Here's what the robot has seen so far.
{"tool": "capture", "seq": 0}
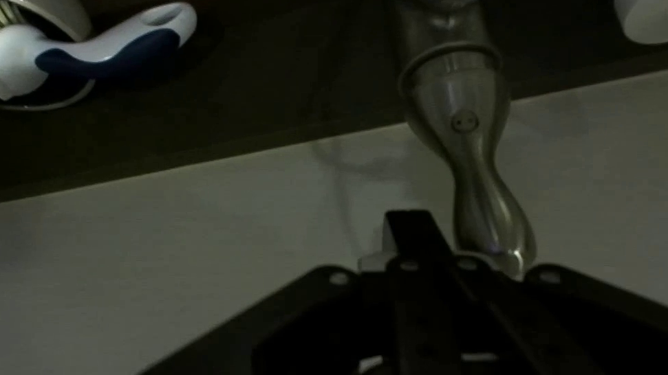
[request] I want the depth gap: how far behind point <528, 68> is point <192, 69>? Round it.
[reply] 6 cm
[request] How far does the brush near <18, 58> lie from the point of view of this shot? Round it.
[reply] 32 cm
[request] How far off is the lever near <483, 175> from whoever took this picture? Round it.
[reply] 21 cm
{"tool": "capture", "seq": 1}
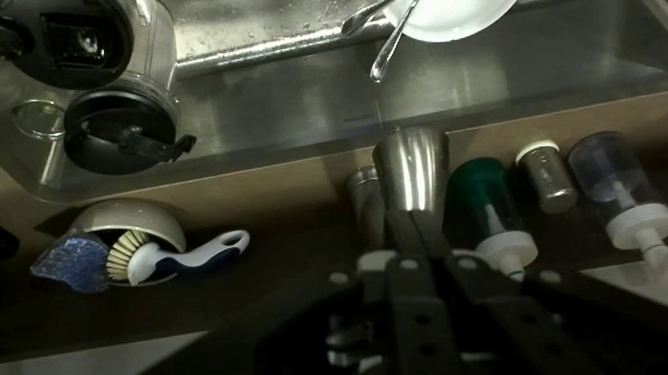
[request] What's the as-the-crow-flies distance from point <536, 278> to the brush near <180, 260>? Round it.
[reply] 49 cm
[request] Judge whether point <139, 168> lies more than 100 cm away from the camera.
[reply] No
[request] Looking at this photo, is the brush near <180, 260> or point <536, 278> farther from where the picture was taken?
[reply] The brush near <180, 260>
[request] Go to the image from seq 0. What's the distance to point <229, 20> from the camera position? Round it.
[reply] 38 cm
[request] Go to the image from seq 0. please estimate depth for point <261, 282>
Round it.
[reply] 36 cm
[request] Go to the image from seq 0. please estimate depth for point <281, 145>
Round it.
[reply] 37 cm
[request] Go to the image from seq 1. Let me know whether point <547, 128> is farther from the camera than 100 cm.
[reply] No
